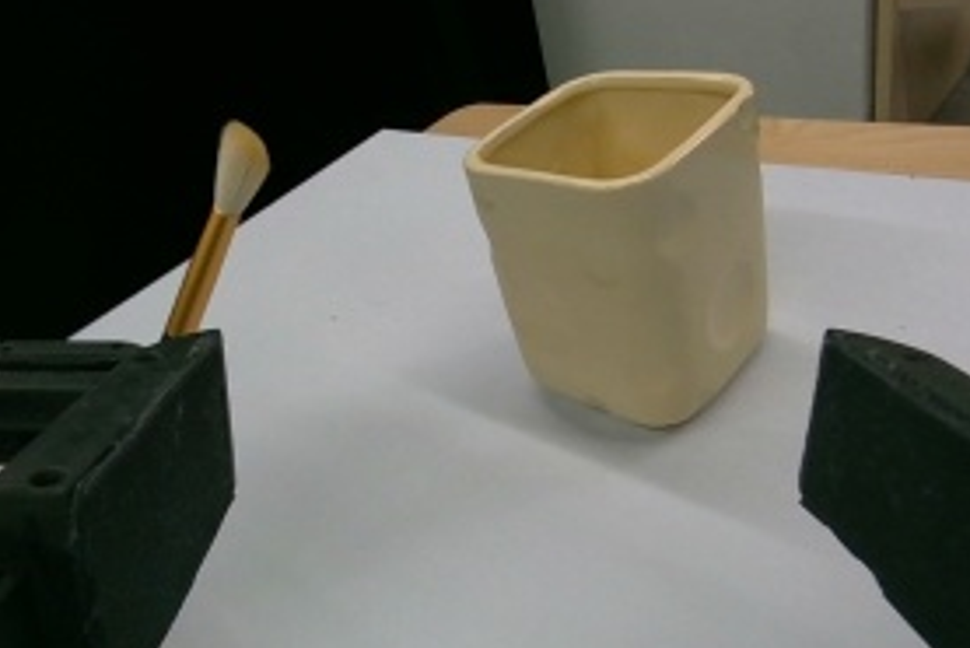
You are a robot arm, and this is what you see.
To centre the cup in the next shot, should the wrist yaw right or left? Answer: Right.
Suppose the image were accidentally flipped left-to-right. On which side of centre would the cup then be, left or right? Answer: Left.
